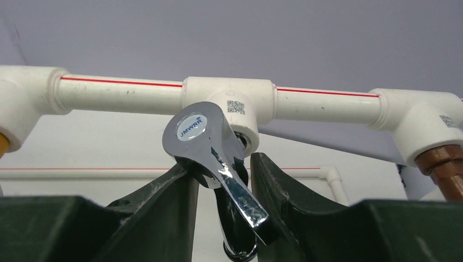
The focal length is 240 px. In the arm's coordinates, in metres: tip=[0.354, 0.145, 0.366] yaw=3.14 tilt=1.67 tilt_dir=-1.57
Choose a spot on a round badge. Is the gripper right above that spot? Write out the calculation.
Round badge: at (192, 125)
Spot straight below the gripper: below the picture
Offset right in the picture ≈ -0.018 m
Offset up in the picture ≈ -0.015 m (as if seen from straight overhead; perspective puts the point's pixel above the landing spot)
Picture right, in the arm's axes = (cos(yaw), sin(yaw)) = (cos(3.14), sin(3.14)) = (-1.000, 0.002)
Picture up, in the arm's axes = (-sin(yaw), cos(yaw)) = (-0.002, -1.000)
Move = offset right * picture right + offset up * picture up = -0.018 * (-1.000, 0.002) + (-0.015) * (-0.002, -1.000) = (0.018, 0.015) m
Target = tip + move = (0.354, 0.145) + (0.018, 0.015) = (0.372, 0.160) m
Length of the move = sqrt(0.018^2 + 0.015^2) = 0.023 m
Lined up (within 0.02 m)? 0.023 >= 0.02, so no
